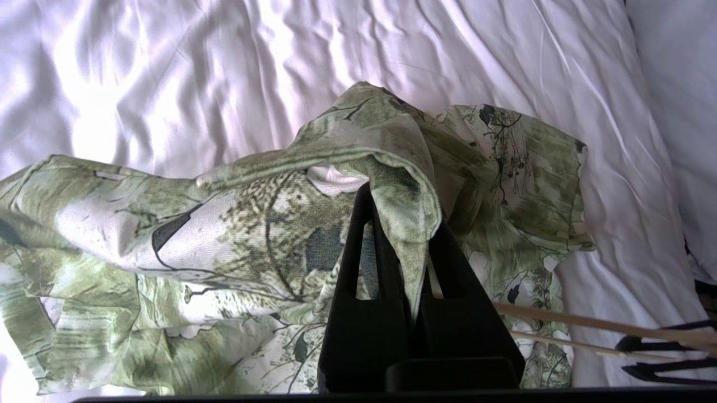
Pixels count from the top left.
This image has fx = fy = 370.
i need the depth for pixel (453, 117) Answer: approximately 380 mm
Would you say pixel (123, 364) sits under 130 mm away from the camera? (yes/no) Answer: no
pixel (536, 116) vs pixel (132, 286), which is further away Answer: pixel (536, 116)
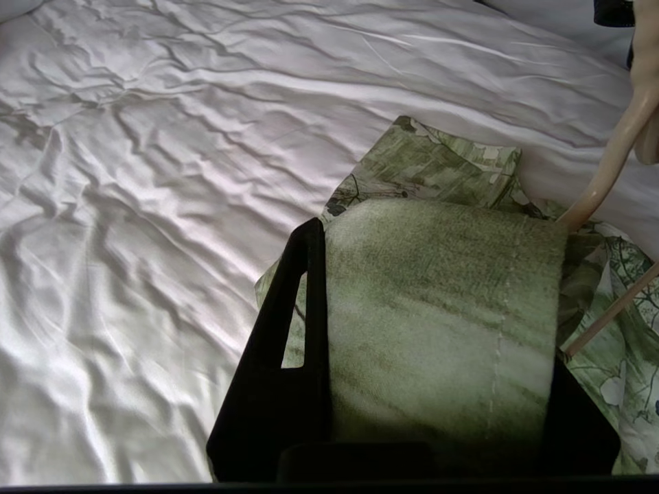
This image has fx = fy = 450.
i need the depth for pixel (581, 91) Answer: approximately 526 mm
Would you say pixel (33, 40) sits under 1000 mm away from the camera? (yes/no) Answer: yes
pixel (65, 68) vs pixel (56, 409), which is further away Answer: pixel (65, 68)
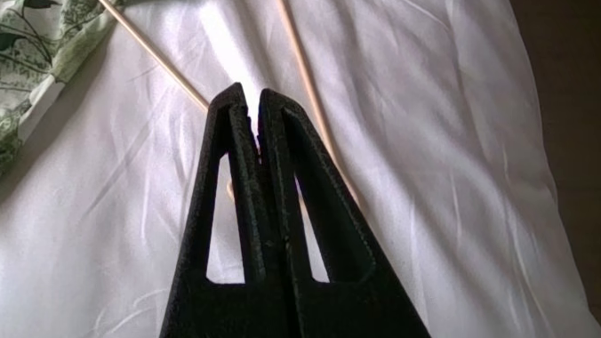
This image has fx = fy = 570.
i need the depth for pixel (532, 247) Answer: approximately 339 mm
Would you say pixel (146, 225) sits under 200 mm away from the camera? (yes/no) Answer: no
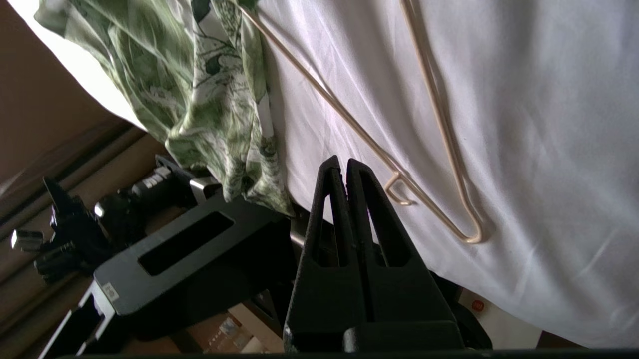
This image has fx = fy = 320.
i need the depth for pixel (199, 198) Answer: approximately 677 mm
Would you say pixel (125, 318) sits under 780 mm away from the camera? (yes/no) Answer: yes
